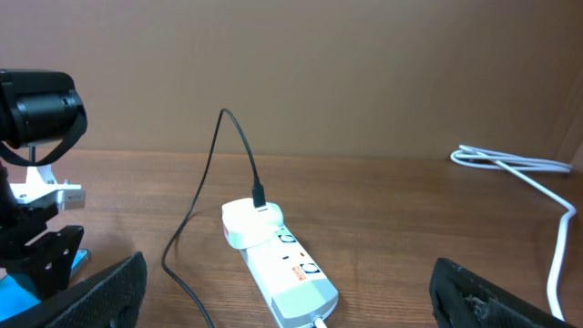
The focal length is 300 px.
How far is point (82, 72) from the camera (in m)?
0.595
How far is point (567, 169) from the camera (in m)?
0.564
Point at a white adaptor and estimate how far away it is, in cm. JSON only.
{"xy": [298, 291], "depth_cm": 28.5}
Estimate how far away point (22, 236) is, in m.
0.247
